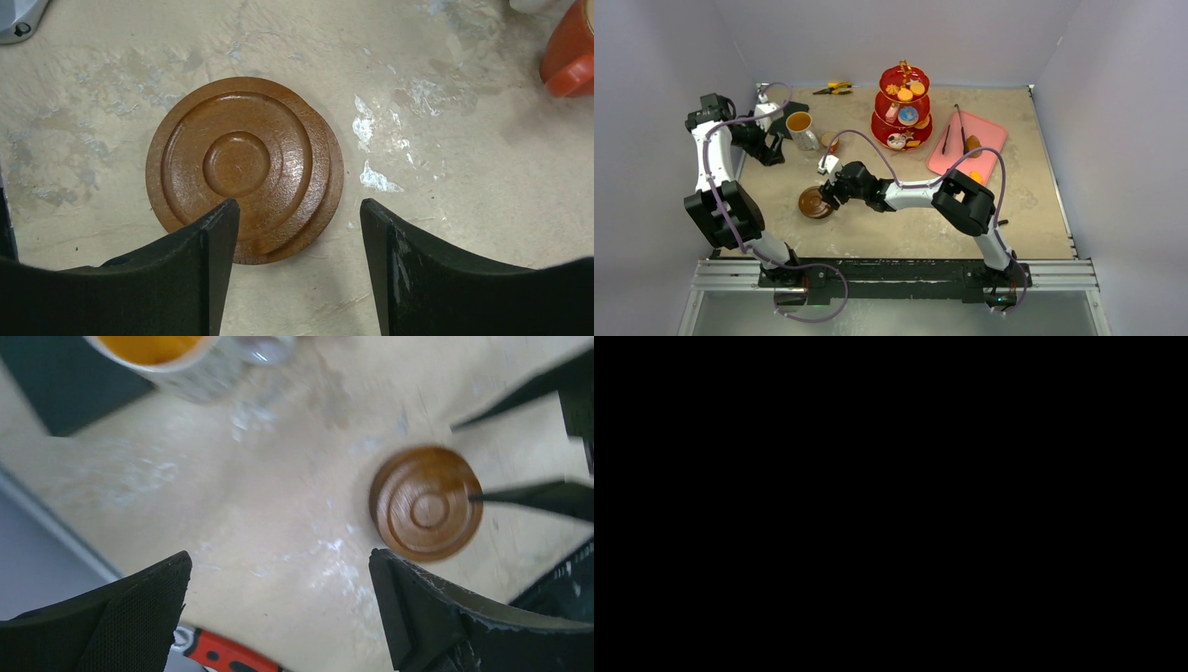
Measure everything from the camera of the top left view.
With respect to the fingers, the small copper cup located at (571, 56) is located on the right.
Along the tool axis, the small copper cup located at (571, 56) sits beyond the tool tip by 7.8 centimetres.
